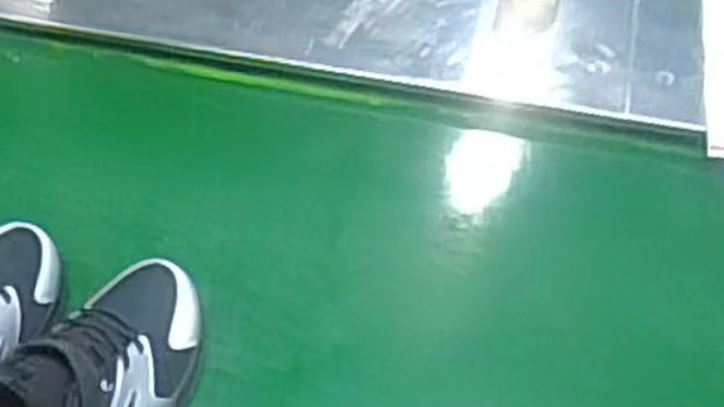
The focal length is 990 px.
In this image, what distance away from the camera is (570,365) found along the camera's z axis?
30.93 inches

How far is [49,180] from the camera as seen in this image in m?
0.864

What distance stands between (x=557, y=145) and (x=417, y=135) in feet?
0.392

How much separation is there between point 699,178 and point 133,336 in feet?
1.618

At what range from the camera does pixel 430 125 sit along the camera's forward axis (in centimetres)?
91.0

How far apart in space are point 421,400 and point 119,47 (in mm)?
465

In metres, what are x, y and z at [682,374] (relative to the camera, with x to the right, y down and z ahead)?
(0.242, 0.132, 0.789)

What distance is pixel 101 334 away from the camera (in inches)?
25.98

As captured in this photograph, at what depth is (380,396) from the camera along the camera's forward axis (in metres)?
0.747

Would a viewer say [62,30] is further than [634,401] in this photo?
Yes

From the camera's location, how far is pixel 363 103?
0.926m

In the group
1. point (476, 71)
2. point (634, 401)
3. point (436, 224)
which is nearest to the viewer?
point (634, 401)

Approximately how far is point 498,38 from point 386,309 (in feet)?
1.009

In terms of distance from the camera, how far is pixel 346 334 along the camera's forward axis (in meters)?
0.778

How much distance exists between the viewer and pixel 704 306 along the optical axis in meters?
0.827

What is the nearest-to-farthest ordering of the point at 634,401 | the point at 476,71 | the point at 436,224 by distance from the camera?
the point at 634,401 → the point at 436,224 → the point at 476,71

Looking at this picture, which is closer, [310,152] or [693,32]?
[310,152]

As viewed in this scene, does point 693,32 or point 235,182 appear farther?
point 693,32

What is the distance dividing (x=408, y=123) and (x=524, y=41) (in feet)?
0.463

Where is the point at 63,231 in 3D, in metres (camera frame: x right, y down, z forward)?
(-0.256, 0.023, 0.824)

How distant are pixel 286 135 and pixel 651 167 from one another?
311 millimetres

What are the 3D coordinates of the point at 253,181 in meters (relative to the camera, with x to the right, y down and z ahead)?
(-0.096, -0.019, 0.867)

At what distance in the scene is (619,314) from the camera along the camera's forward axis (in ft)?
2.692
